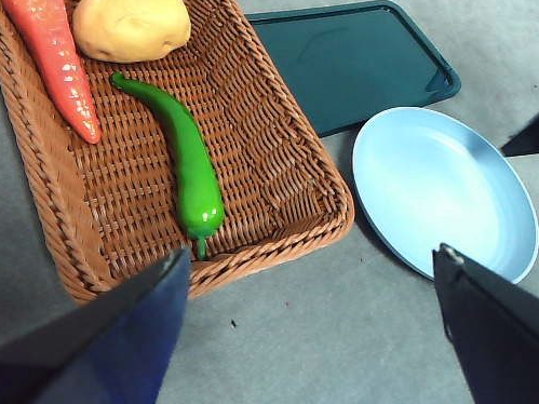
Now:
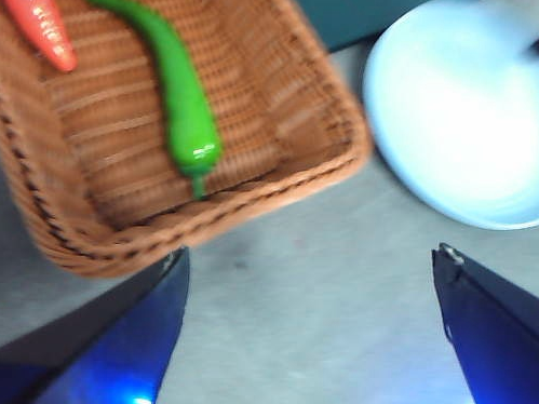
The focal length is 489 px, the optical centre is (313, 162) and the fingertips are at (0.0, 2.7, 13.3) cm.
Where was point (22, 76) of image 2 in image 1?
[57, 144]
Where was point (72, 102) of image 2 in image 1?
[96, 169]
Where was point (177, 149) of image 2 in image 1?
[187, 212]
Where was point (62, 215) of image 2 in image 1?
[87, 263]
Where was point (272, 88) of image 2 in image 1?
[270, 163]
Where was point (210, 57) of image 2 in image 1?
[216, 136]
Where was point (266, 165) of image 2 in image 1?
[262, 232]
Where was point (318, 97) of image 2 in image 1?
[310, 172]
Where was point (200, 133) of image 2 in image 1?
[207, 198]
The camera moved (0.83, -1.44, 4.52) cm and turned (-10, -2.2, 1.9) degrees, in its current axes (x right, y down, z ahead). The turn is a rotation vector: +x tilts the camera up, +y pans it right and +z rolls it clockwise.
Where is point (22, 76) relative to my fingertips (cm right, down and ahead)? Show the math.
Same point in image 1: (57, 144)
Lens distortion: small
Corrected for the turn = (57, 144) rotated by (10, 2.2, -1.9) degrees = (74, 67)
Shift in x = 74 - 22 = 52 px
Pixels from centre = 74 - 313 = -239 px
Depth = (focal length * move right - pixels from centre * move ahead) / shift = (489 * 0.83 - (-239) * 4.52) / 52 = (405.87 - (-1080.28)) / 52 = 1486.15 / 52 = 28.6 cm
Right of the camera = (x - centre x) * depth / focal length = (22 - 313) * 28.6 / 489 = -17.0 cm
Down from the camera = (y - centre y) * depth / focal length = (76 - 162) * 28.6 / 489 = -5.0 cm
From the fingertips = (right, down, depth) - fingertips = (-17.0, -5.0, 28.6) - (0.0, 2.7, 13.3) = (-17.0, -7.7, 15.3) cm
Between the fingers? no
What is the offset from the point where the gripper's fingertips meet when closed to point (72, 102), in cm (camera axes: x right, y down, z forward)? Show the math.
Same point in image 1: (96, 169)
Lens distortion: small
Corrected for the turn = (96, 169) rotated by (10, 2.2, -1.9) degrees = (115, 90)
Shift in x = 115 - 72 = 43 px
Pixels from centre = 115 - 313 = -198 px
Depth = (focal length * move right - pixels from centre * move ahead) / shift = (489 * 0.83 - (-198) * 4.52) / 43 = (405.87 - (-894.96)) / 43 = 1300.83 / 43 = 30.3 cm
Right of the camera = (x - centre x) * depth / focal length = (72 - 313) * 30.3 / 489 = -14.9 cm
Down from the camera = (y - centre y) * depth / focal length = (102 - 162) * 30.3 / 489 = -3.7 cm
From the fingertips = (right, down, depth) - fingertips = (-14.9, -3.7, 30.3) - (0.0, 2.7, 13.3) = (-14.9, -6.4, 17.0) cm
Between the fingers? no
